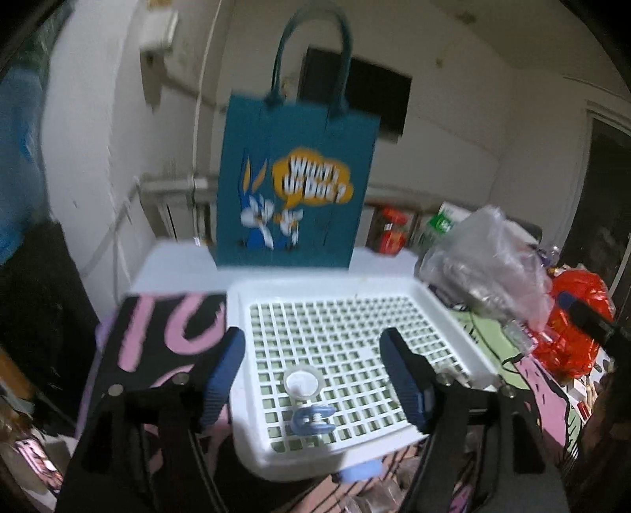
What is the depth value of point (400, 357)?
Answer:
9.0 centimetres
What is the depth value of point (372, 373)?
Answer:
25.5 centimetres
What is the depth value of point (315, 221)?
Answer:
43.3 centimetres
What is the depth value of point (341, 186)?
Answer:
41.0 centimetres
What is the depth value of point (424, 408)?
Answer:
6.6 centimetres
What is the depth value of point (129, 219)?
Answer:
34.0 centimetres
